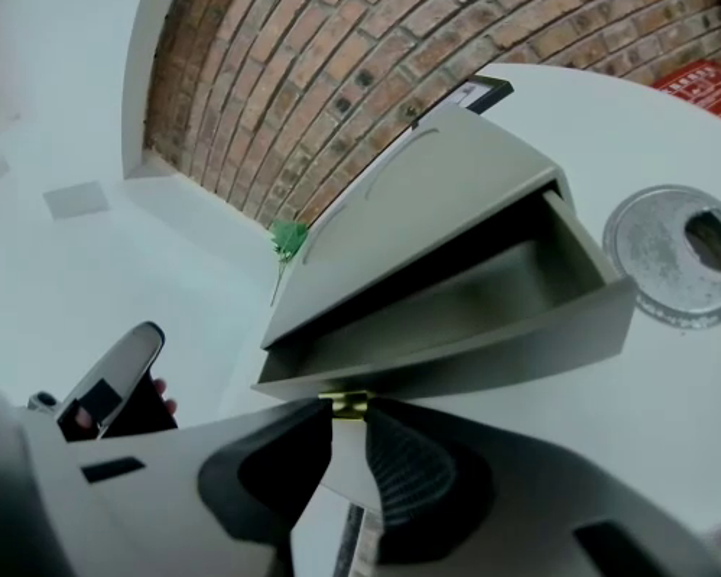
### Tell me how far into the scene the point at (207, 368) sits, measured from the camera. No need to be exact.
Somewhere near 23 in.

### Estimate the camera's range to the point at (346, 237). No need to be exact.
It's 6 in away.

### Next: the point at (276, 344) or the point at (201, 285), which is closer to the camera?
The point at (276, 344).

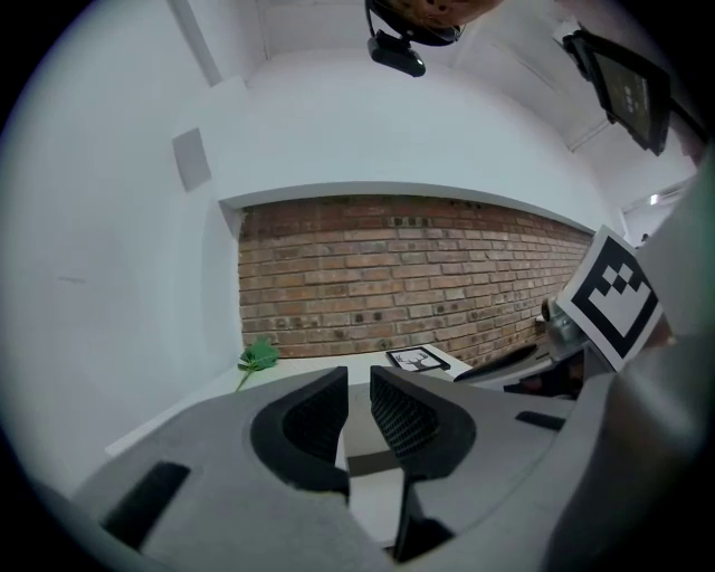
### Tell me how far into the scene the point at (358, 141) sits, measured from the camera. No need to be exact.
Somewhere near 23 in.

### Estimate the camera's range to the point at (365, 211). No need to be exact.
It's 28 in away.

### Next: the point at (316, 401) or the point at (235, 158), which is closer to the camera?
The point at (316, 401).

